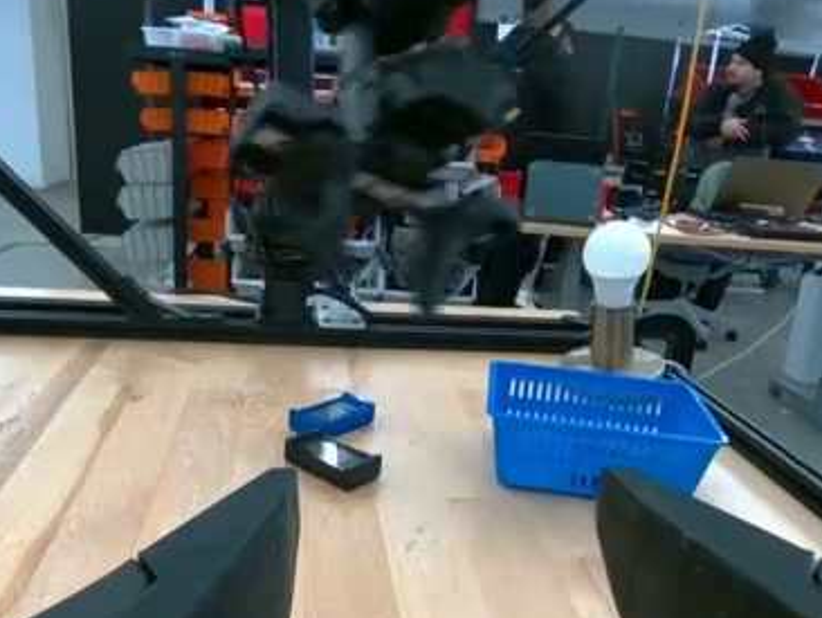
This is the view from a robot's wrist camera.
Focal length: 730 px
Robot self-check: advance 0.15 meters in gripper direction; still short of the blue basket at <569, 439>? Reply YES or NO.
YES
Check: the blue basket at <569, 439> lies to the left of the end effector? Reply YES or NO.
NO
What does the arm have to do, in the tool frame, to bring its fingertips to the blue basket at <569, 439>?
0.116 meters to the right, 0.150 meters down and 0.332 meters forward
